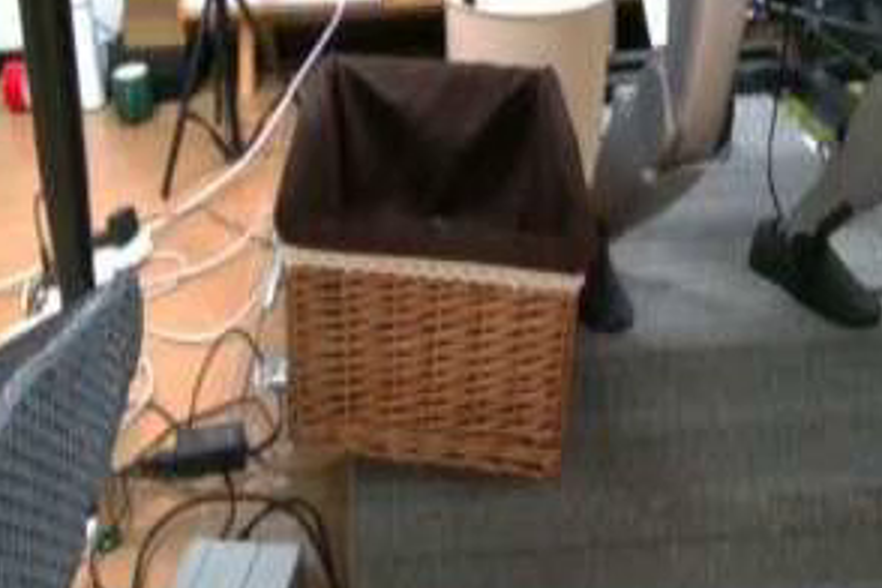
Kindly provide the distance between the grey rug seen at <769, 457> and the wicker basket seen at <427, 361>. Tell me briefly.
approx 38.6 centimetres
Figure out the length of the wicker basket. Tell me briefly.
around 29.2 centimetres
